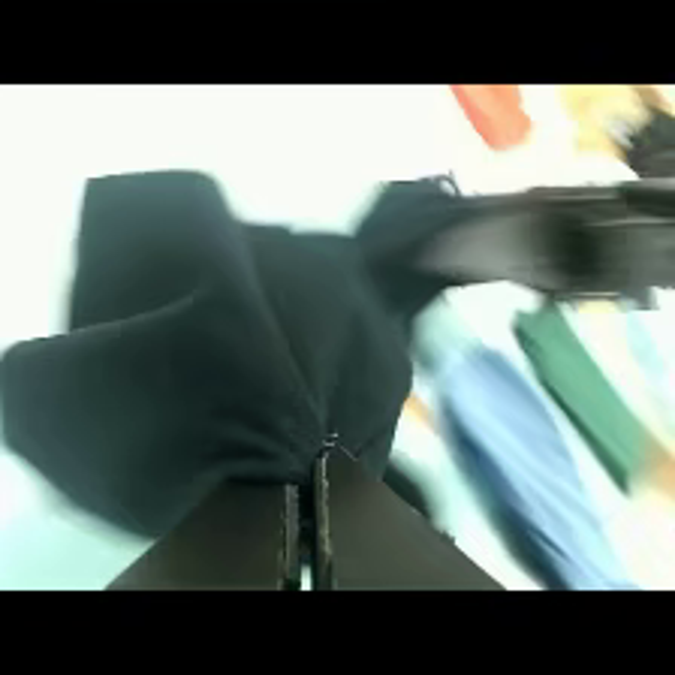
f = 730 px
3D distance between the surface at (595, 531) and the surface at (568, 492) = 60 millimeters.
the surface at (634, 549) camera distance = 889 millimeters.
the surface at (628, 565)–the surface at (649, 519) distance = 106 millimeters.
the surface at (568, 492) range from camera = 807 millimeters.
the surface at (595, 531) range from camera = 819 millimeters.
